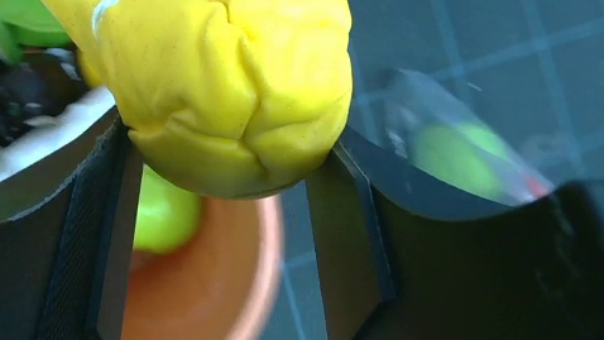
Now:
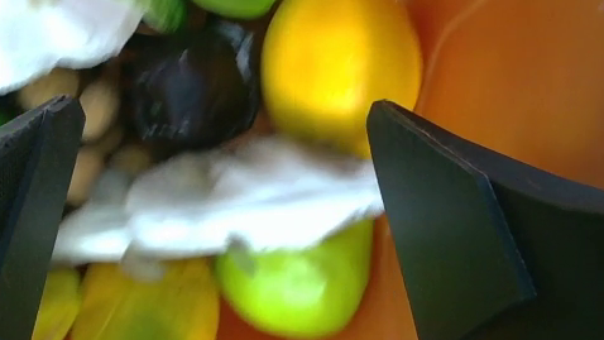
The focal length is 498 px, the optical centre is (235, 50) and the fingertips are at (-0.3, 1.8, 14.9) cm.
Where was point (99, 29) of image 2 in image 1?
out of view
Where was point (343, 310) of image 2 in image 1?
[188, 221]
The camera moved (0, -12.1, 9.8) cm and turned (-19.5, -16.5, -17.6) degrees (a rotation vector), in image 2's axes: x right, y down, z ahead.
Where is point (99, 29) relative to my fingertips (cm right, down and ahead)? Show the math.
Match in image 1: out of view, so can't triangulate
Depth ≈ 19.3 cm
Right of the camera = (x − centre x) × depth / focal length = (99 − 235) × 19.3 / 498 = -5.3 cm
Down from the camera = (y − centre y) × depth / focal length = (29 − 50) × 19.3 / 498 = -0.8 cm
Offset = (right, down, depth) − fingertips = (-5.3, -0.8, 19.3) − (-0.3, 1.8, 14.9) = (-5.0, -2.6, 4.4) cm
Between the fingers? no
